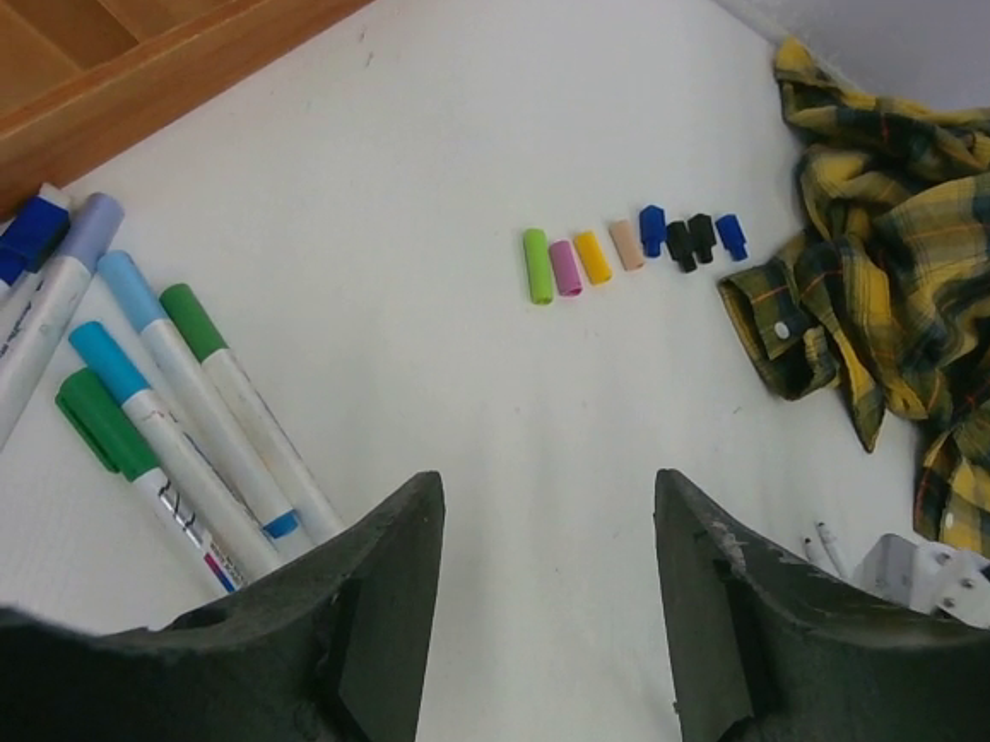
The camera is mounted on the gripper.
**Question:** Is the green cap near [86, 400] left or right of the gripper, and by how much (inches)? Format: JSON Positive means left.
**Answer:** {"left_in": 6.2}

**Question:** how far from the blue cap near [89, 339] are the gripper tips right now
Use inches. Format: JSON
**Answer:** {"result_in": 7.3}

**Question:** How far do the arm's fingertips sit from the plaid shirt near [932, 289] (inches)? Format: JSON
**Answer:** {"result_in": 16.1}

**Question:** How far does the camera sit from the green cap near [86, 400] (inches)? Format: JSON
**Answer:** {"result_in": 8.8}

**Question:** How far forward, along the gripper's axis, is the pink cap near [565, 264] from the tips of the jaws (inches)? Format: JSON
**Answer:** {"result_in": 8.5}

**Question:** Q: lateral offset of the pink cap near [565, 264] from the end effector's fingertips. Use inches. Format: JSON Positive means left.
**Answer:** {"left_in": -0.3}

